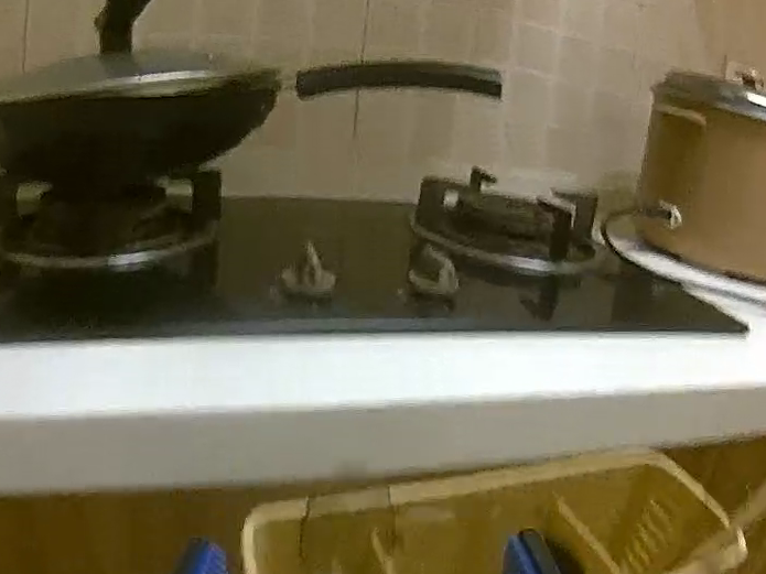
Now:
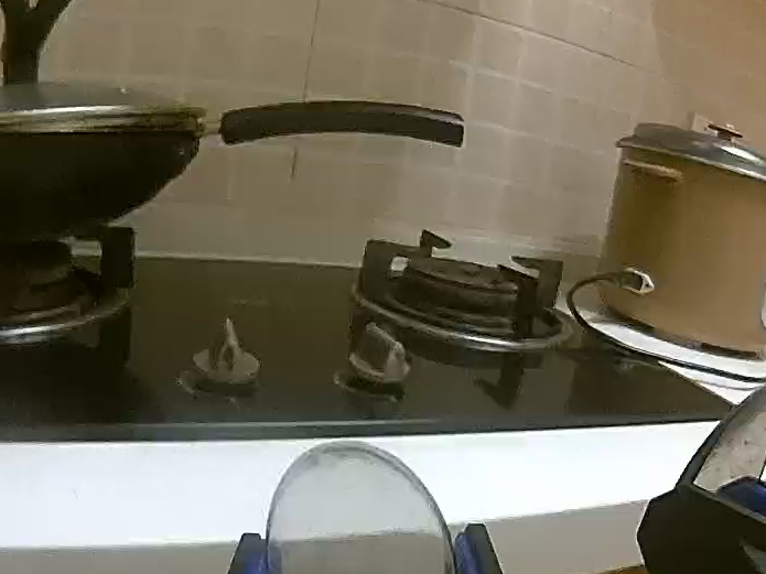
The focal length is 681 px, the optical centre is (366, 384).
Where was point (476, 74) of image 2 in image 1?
[521, 26]
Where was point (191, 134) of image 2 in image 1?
[270, 91]
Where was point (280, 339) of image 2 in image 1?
[350, 262]
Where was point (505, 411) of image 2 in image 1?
[545, 324]
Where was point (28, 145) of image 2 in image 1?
[136, 107]
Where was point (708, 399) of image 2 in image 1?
[729, 321]
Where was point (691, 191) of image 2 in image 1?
[714, 135]
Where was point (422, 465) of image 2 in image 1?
[468, 356]
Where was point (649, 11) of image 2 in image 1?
out of view
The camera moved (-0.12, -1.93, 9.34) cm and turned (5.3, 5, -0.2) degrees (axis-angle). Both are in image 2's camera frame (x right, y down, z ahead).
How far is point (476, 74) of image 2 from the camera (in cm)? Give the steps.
Same point in image 1: (521, 26)
Lens distortion: too large to triangulate
Depth by eye ~ 84.1 cm
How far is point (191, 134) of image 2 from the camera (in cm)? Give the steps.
Same point in image 1: (270, 91)
Lens distortion: too large to triangulate
Depth by eye ~ 44.7 cm
